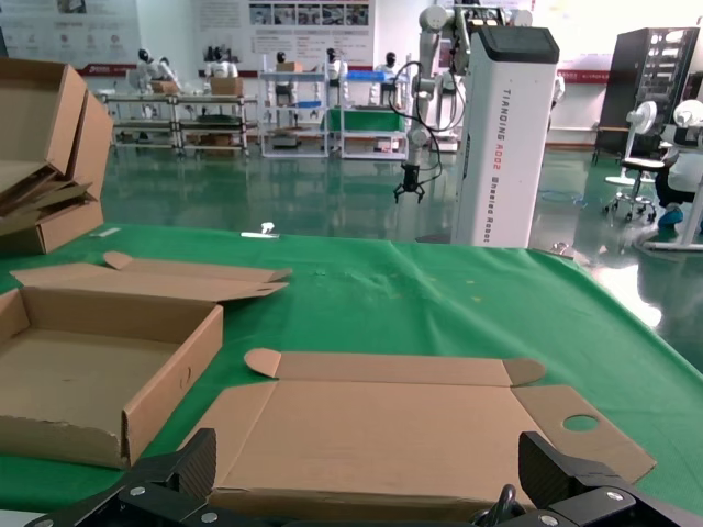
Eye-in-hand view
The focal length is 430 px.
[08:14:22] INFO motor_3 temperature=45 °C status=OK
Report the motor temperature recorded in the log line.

The motor temperature recorded is 45 °C.

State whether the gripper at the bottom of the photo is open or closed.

Open, with its fingers apart

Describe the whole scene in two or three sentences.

A table covered with a green cloth holds cardboard boxes, some open and one partly unfolded, with black gripper parts at the bottom edge. Behind it is a room with a shiny green floor, a white robot with an arm, and shelves along the back wall. Posters hang on the wall, and a dark cabinet and a stool are on the right.

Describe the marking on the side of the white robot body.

It has lettering running vertically that reads "TIANJING A002 Wheelbased Robot", or close to it.

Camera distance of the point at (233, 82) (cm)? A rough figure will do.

454

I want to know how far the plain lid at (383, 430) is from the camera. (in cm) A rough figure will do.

35

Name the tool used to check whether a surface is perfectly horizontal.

A spirit level

